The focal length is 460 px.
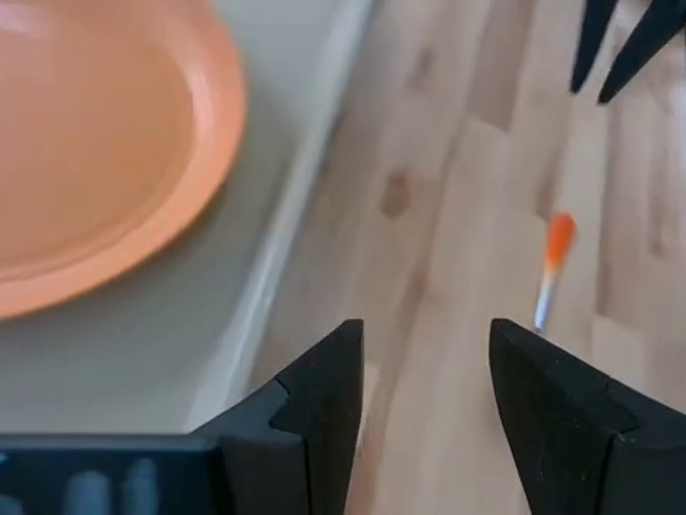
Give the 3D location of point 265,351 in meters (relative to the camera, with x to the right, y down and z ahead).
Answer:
(-0.040, 0.049, 0.245)

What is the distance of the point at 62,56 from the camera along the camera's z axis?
0.912 feet

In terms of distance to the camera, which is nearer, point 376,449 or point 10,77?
point 376,449

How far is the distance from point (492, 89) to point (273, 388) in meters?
0.359

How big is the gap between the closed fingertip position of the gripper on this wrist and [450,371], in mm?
168

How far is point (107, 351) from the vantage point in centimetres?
22.8

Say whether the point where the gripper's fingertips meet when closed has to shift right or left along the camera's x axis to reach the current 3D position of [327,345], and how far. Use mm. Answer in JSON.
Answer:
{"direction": "left", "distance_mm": 24}

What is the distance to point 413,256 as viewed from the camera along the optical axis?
0.288 metres

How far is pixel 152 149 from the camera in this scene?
0.269m

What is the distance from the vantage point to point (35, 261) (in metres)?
0.231

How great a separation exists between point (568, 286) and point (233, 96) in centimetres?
24.6

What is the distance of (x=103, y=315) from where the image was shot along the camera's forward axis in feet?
0.767

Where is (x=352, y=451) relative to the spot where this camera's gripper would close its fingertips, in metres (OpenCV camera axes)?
(-0.020, 0.018, -0.018)

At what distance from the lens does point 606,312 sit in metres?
0.305

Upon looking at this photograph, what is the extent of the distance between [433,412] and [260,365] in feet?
0.319

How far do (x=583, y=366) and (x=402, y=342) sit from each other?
0.624 feet

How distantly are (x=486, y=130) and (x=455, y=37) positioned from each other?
9.5cm

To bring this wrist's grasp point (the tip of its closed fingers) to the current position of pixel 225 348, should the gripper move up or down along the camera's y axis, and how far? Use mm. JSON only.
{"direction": "down", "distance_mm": 25}

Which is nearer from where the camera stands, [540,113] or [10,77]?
[10,77]

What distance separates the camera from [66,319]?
22.9 cm

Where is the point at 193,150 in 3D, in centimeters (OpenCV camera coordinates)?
(-8.2, -5.9, 26.7)

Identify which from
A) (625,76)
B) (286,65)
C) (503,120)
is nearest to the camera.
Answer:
(625,76)

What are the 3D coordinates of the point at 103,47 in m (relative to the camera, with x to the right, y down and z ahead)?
(-0.139, -0.123, 0.286)

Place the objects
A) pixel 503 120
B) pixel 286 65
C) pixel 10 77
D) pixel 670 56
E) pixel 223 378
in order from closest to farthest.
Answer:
pixel 223 378 → pixel 10 77 → pixel 286 65 → pixel 503 120 → pixel 670 56

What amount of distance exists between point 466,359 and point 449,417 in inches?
1.39

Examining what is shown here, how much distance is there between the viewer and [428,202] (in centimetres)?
30.7

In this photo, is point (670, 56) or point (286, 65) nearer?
point (286, 65)
